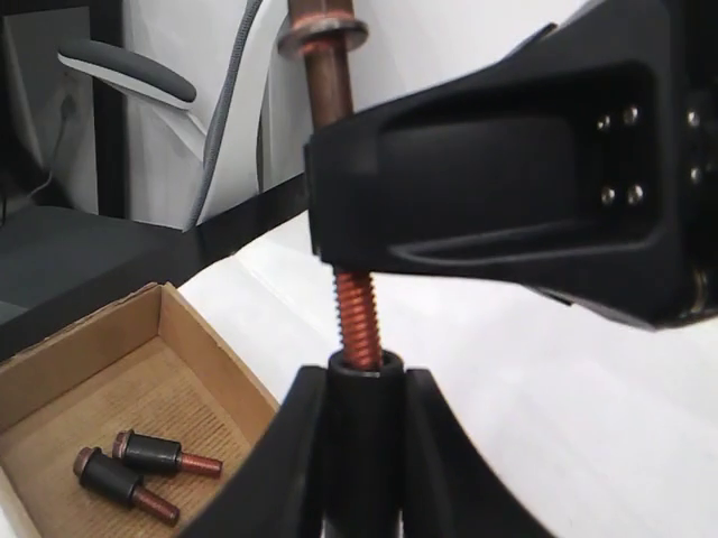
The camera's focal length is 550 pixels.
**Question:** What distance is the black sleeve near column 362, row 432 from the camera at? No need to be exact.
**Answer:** 10cm

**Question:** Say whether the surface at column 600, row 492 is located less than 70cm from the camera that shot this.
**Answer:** yep

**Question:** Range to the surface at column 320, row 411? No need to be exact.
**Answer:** 10cm

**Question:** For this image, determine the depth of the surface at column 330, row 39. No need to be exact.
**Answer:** 11cm

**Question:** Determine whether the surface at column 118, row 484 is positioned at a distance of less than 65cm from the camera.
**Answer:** yep

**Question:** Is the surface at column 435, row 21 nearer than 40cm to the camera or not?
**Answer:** nope

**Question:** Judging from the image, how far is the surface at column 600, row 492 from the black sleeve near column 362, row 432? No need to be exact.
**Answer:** 36cm

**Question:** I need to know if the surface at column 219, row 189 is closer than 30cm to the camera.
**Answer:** nope

